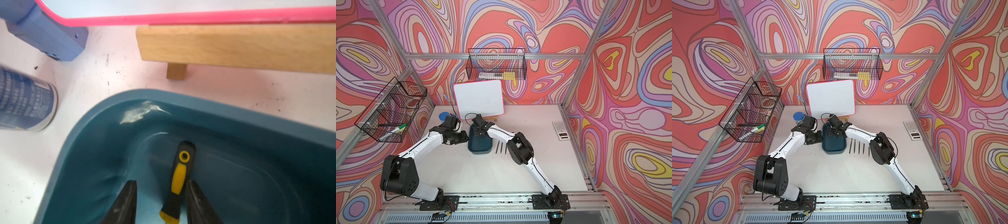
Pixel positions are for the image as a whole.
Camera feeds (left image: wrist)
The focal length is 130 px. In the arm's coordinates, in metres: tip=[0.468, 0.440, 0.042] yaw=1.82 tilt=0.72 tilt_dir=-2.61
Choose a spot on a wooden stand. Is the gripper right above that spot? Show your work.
Wooden stand: at (244, 47)
Spot straight below the gripper: (169, 184)
Offset right in the picture ≈ 0.051 m
Offset up in the picture ≈ 0.077 m
Picture right, in the arm's axes = (cos(yaw), sin(yaw)) = (cos(1.82), sin(1.82)) = (-0.247, 0.969)
Picture up, in the arm's axes = (-sin(yaw), cos(yaw)) = (-0.969, -0.247)
Move = offset right × picture right + offset up × picture up = 0.051 × (-0.247, 0.969) + 0.077 × (-0.969, -0.247) = (-0.087, 0.030) m
Target = tip + move = (0.468, 0.440) + (-0.087, 0.030) = (0.381, 0.470) m
Length of the move = √((-0.087)² + 0.030²) = 0.092 m
Lined up (within 0.02 m)? 0.092 ≥ 0.02, so no
